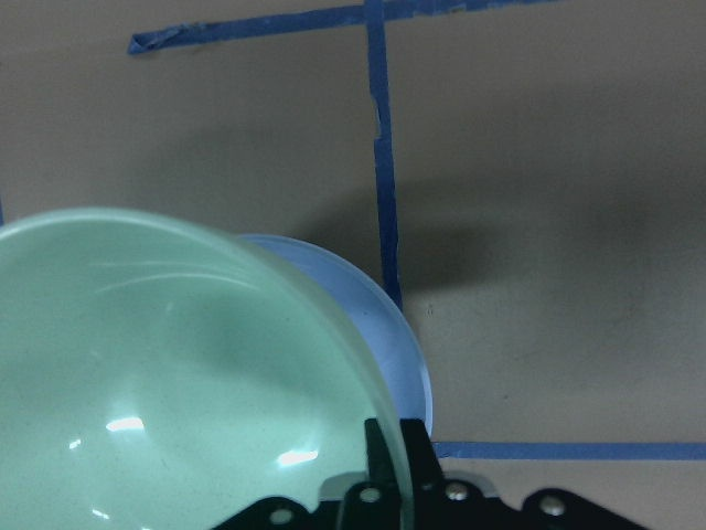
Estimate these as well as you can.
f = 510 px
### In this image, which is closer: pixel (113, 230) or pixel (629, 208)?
pixel (113, 230)

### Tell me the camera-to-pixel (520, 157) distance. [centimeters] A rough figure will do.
Roughly 26 centimetres.

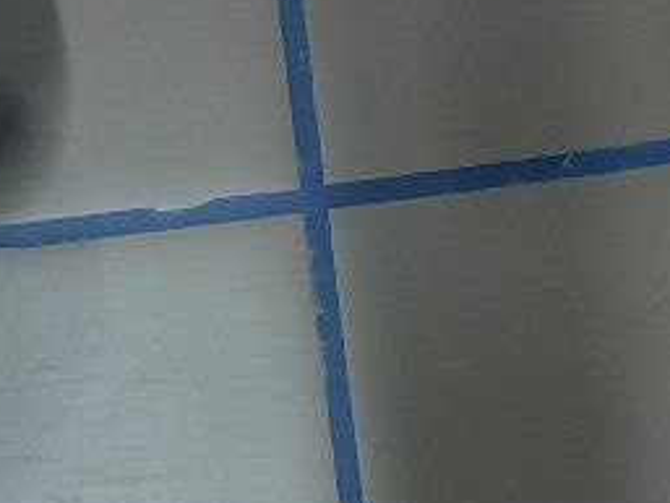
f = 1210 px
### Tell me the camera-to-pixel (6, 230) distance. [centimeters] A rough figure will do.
Roughly 48 centimetres.

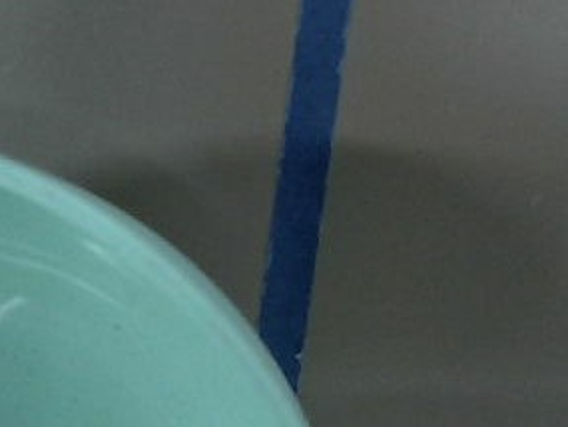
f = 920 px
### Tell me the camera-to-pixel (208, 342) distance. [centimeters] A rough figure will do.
Roughly 17 centimetres.

